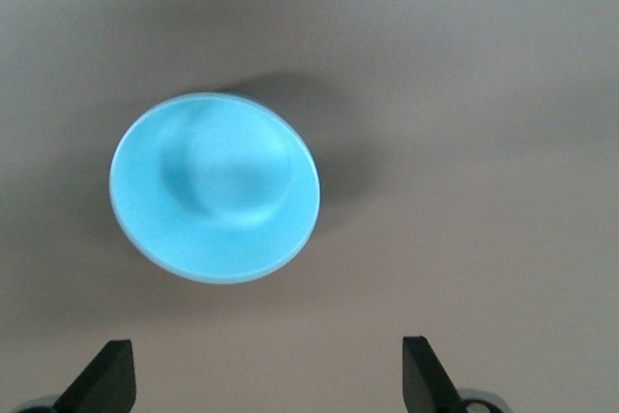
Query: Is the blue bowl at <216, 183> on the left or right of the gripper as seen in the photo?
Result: Left, no doubt.
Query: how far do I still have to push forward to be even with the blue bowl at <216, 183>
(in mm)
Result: Estimated 150 millimetres.
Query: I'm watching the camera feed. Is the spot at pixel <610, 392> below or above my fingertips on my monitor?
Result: In the photo, the spot at pixel <610, 392> is below the fingertips.
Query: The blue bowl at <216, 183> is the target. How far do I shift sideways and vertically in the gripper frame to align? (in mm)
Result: It's 43 millimetres to the left and 40 millimetres up in the gripper's frame.
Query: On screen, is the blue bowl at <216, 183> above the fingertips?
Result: Yes.
